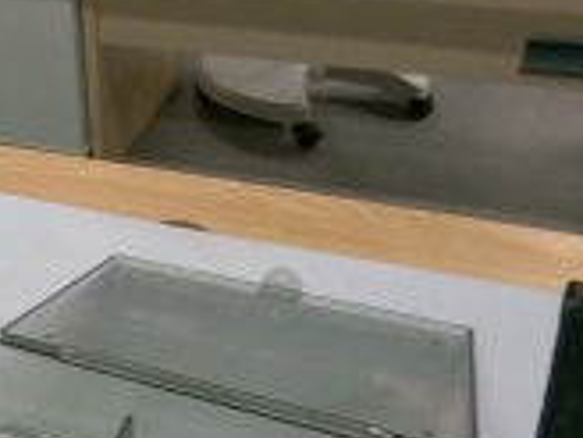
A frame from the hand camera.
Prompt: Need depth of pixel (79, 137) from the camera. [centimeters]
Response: In this image, the depth of pixel (79, 137) is roughly 161.2 centimeters.

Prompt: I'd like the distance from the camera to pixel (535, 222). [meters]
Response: In camera coordinates, pixel (535, 222) has a depth of 1.684 meters.

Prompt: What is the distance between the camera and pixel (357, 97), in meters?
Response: The camera sees pixel (357, 97) at a depth of 2.140 meters.

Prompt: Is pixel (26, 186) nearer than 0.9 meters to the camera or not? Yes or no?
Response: Yes

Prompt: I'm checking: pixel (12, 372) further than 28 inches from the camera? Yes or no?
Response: No

